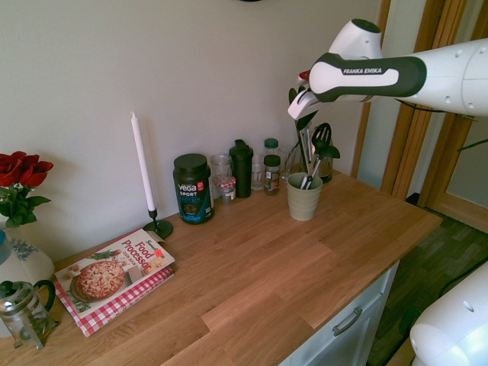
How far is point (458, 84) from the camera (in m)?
0.440
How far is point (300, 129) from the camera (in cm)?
94.0
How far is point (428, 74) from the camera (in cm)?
47.7
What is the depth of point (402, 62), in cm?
49.4
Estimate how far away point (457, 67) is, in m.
0.448
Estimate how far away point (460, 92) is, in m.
0.443
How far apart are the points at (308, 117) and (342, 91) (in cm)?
29.2
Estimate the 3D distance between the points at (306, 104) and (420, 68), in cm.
32.2
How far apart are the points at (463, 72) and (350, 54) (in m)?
0.295
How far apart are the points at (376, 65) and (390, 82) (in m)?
0.043
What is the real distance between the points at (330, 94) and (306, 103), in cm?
14.8
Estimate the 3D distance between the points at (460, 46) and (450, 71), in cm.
4.4
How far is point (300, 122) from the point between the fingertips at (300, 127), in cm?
3.0
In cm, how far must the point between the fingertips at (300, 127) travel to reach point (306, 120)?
5.5
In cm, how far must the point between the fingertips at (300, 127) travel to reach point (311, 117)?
5.9
